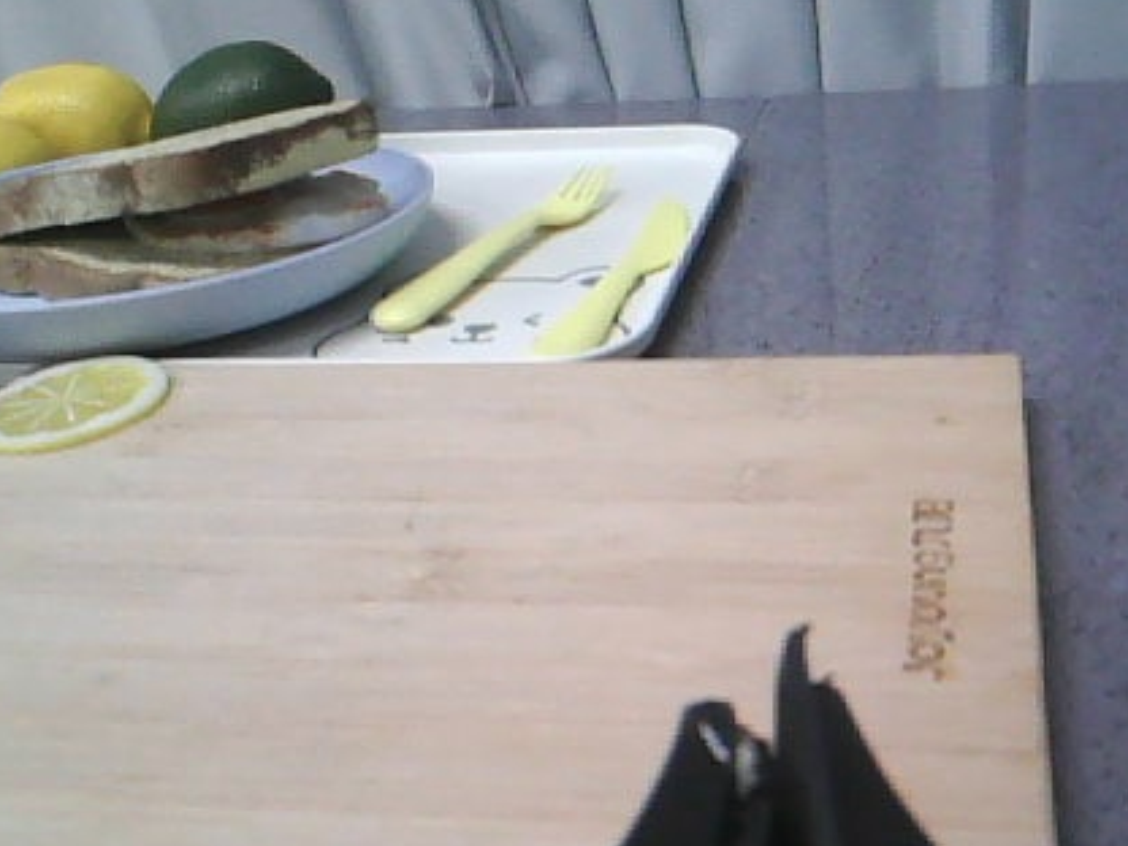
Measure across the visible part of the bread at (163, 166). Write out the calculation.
Real span ≈ 2.4 cm
Edge pixels: (158, 141), (174, 210)
Span in pixels = √((174 − 158)² + (210 − 141)²) = 71 px
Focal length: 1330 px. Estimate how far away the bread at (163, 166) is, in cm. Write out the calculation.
Depth = focal length × real span ÷ span in pixels = 1330 × 2.4 ÷ 71 = 45.0 cm
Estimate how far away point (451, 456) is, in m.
0.38
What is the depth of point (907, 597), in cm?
29.8
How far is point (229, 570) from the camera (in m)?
0.33
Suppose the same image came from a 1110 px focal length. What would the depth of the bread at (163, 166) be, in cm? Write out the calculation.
Depth = focal length × real span ÷ span in pixels = 1110 × 2.4 ÷ 71 = 37.5 cm
